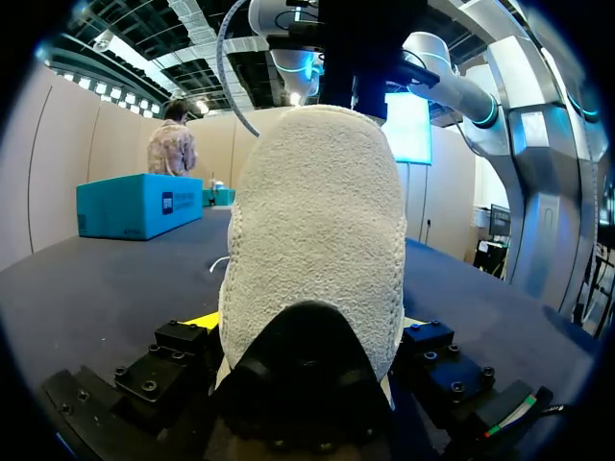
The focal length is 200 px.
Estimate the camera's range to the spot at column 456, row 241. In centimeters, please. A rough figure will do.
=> 219
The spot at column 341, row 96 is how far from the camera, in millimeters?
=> 116
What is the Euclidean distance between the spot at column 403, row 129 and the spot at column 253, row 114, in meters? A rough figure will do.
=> 1.72
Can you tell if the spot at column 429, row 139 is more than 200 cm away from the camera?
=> No.
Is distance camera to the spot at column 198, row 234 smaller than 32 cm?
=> No.
